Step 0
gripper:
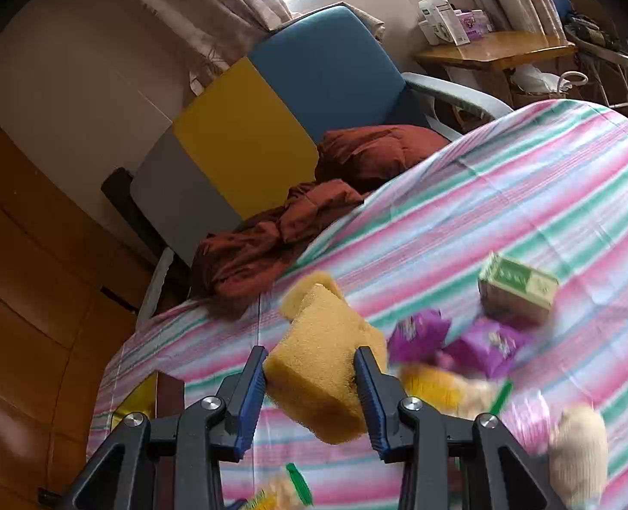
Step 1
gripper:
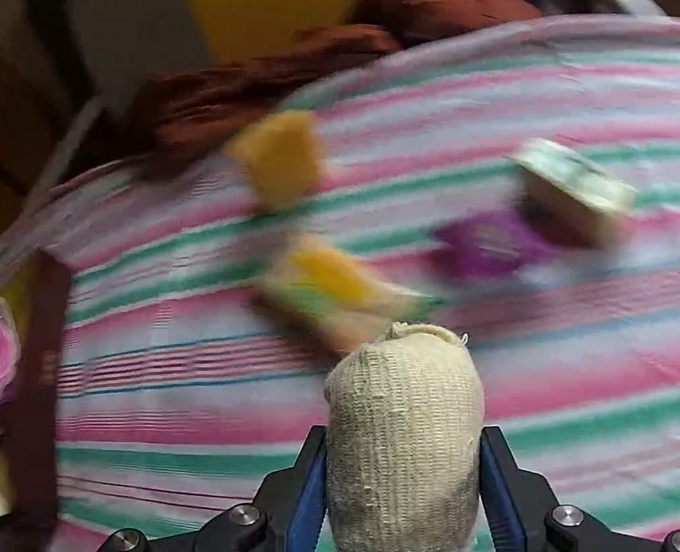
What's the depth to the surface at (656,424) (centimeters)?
14.3
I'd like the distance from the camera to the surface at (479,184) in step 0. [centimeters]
27.7
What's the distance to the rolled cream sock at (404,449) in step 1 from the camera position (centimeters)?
8.4
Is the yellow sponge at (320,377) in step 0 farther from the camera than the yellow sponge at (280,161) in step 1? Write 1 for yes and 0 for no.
0
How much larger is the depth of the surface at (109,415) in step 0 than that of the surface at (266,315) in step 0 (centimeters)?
16.0
